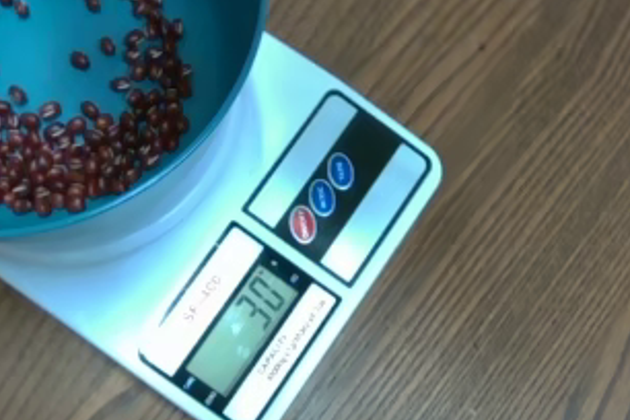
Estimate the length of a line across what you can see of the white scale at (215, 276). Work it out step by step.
Real span ≈ 15.0 cm
Opposite edges: (103, 350), (311, 63)
Span in the image = √((311 − 103)² + (350 − 63)²) = 354 px
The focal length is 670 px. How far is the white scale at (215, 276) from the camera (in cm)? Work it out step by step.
Depth = focal length × real span / span in the image = 670 × 15.0 / 354 = 28.4 cm
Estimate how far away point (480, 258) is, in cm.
29.7
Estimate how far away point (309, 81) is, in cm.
28.7
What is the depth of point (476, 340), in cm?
29.0
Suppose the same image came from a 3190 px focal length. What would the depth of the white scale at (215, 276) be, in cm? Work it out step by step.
Depth = focal length × real span / span in the image = 3190 × 15.0 / 354 = 135.2 cm
